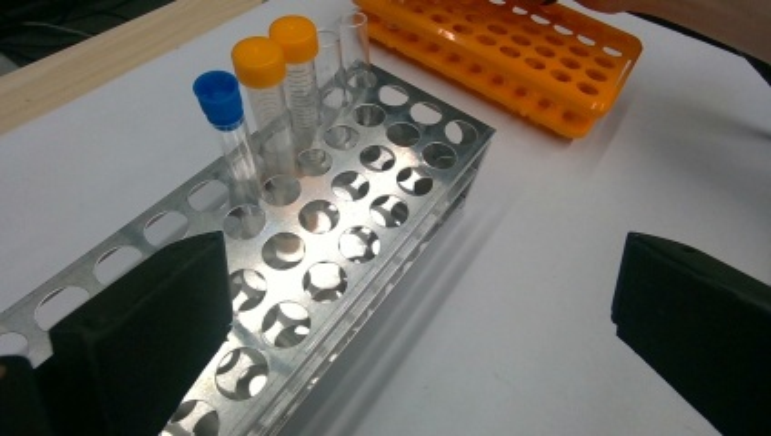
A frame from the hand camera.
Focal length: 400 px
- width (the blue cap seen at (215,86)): 16 millimetres
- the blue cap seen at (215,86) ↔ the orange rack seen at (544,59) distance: 268 millimetres
